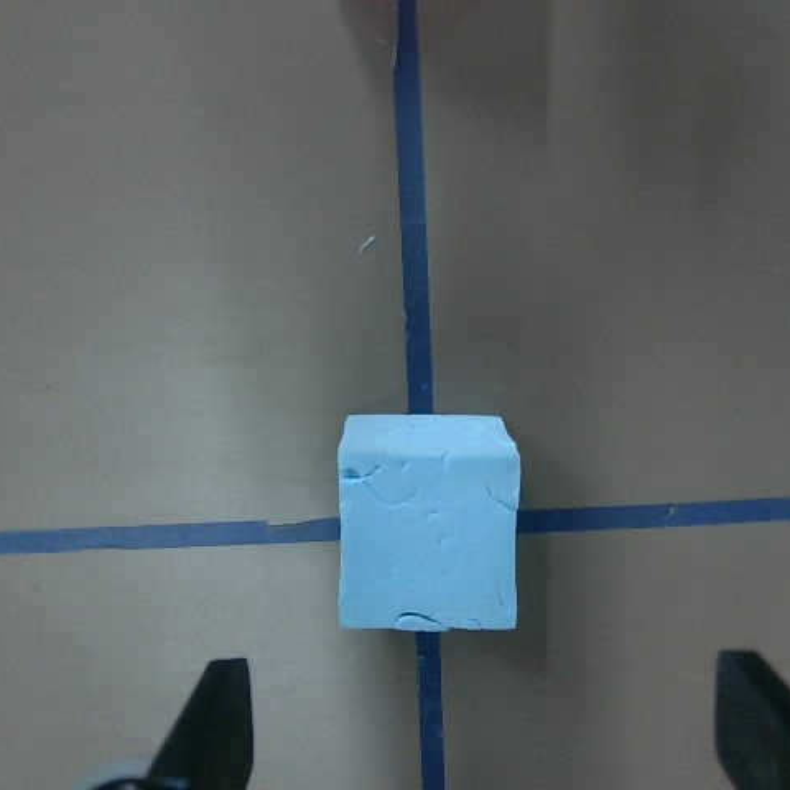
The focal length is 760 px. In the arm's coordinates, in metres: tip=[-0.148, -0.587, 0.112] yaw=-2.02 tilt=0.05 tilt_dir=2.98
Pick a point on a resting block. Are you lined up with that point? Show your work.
Resting block: pixel (427, 481)
Going straight down, the gripper lands at: (455, 530)
Gap right in the picture ≈ -0.009 m
Gap up in the picture ≈ 0.017 m
Picture right, in the arm's axes = (cos(yaw), sin(yaw)) = (cos(-2.02), sin(-2.02)) = (-0.434, -0.901)
Picture up, in the arm's axes = (-sin(yaw), cos(yaw)) = (0.901, -0.434)
Move = gap right × picture right + gap up × picture up = -0.009 × (-0.434, -0.901) + 0.017 × (0.901, -0.434) = (0.019, 0.001) m
Goal = tip + move = (-0.148, -0.587) + (0.019, 0.001) = (-0.129, -0.586) m
Distance to move = √(0.019² + 0.001²) = 0.019 m
Lined up (within 0.02 m)? 0.019 < 0.02, so yes
